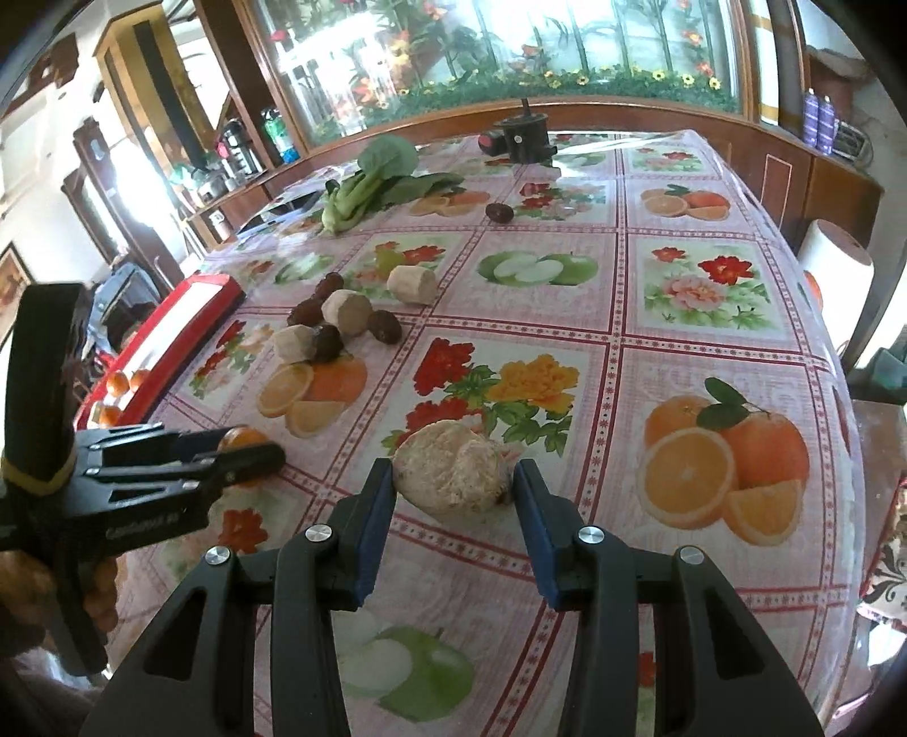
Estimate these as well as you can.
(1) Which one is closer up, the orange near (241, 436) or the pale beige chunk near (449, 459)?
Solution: The closer one is the pale beige chunk.
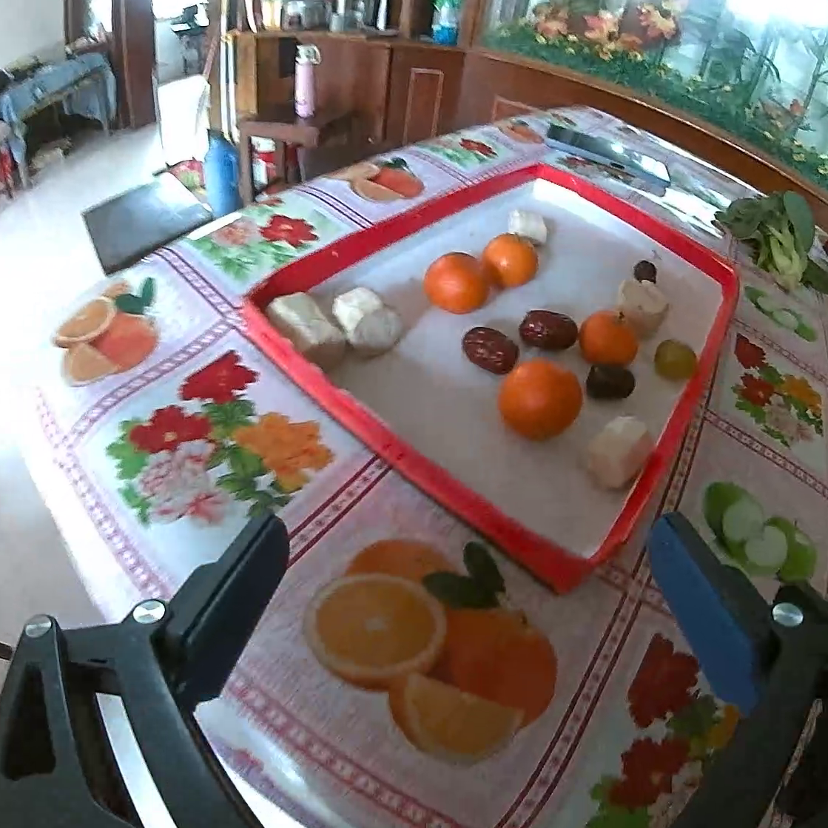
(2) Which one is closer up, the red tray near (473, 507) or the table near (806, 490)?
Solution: The closer one is the red tray.
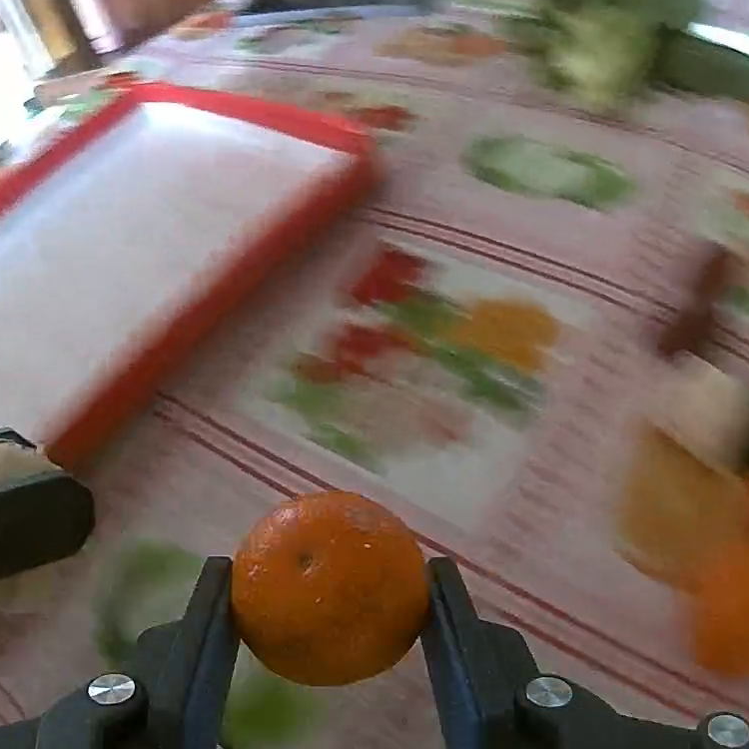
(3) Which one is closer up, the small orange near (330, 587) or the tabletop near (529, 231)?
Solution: The closer one is the small orange.
